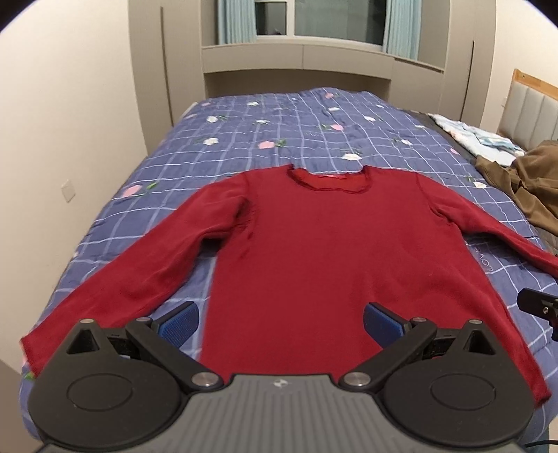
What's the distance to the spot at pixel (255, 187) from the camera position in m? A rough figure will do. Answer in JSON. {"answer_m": 0.45}
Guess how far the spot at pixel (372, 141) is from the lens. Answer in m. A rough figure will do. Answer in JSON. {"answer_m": 0.67}
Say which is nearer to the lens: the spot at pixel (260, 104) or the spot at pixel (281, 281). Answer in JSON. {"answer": "spot at pixel (281, 281)"}
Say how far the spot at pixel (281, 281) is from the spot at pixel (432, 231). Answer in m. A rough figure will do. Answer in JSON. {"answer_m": 0.26}
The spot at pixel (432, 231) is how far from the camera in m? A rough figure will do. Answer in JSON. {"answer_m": 0.36}
